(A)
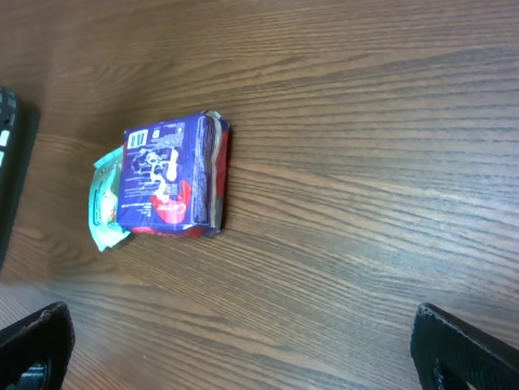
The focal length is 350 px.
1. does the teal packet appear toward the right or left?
left
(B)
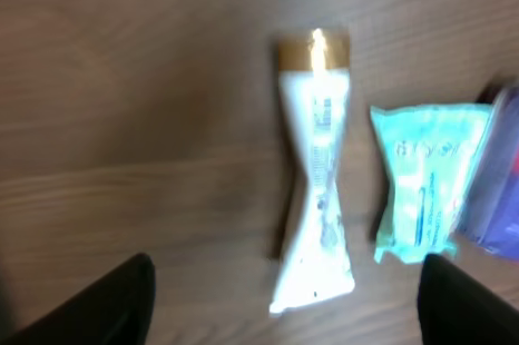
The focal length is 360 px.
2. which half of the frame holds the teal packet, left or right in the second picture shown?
right
